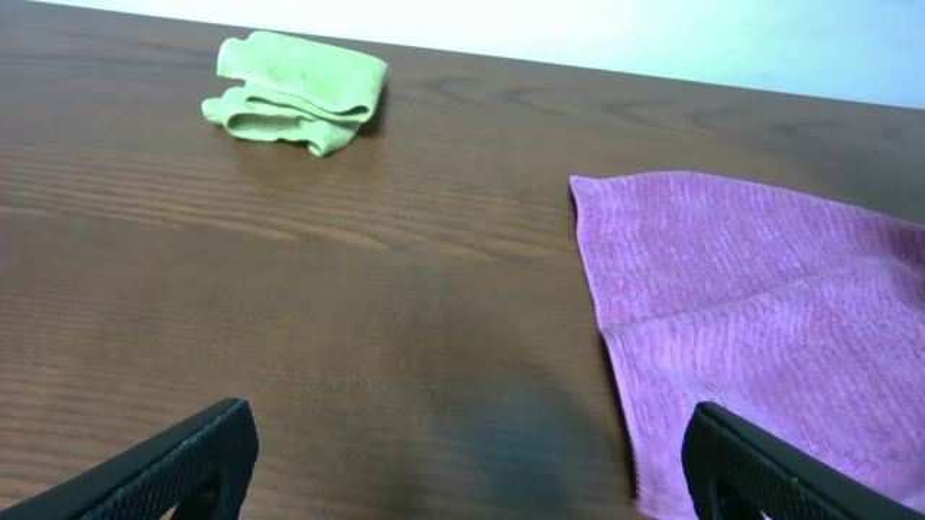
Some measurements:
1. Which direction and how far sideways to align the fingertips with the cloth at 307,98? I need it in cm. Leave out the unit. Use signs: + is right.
-12.7
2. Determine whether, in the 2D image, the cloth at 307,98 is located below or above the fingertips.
above
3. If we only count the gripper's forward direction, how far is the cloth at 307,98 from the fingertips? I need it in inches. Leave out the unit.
12.6
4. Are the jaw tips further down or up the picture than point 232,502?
up
